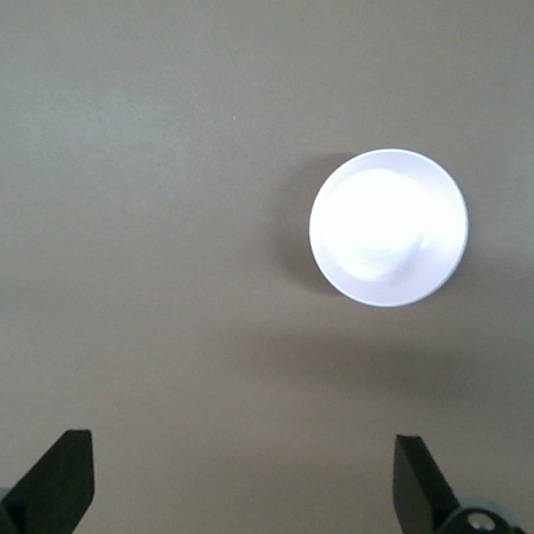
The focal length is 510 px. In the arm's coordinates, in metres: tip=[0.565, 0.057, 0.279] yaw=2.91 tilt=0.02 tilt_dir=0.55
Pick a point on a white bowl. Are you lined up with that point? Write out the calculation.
White bowl: pixel (387, 214)
Where the gripper would land: (269, 308)
Offset right in the picture: about 0.100 m
Offset up in the picture: about 0.079 m
Picture right, in the arm's axes = (cos(yaw), sin(yaw)) = (cos(2.91), sin(2.91)) = (-0.973, 0.230)
Picture up, in the arm's axes = (-sin(yaw), cos(yaw)) = (-0.230, -0.973)
Move = offset right * picture right + offset up * picture up = 0.100 * (-0.973, 0.230) + 0.079 * (-0.230, -0.973) = (-0.115, -0.054) m
New position = tip + move = (0.565, 0.057) + (-0.115, -0.054) = (0.450, 0.003) m
Length of the move = sqrt((-0.115)^2 + (-0.054)^2) = 0.127 m
Lined up (within 0.02 m)? 0.127 >= 0.02, so no
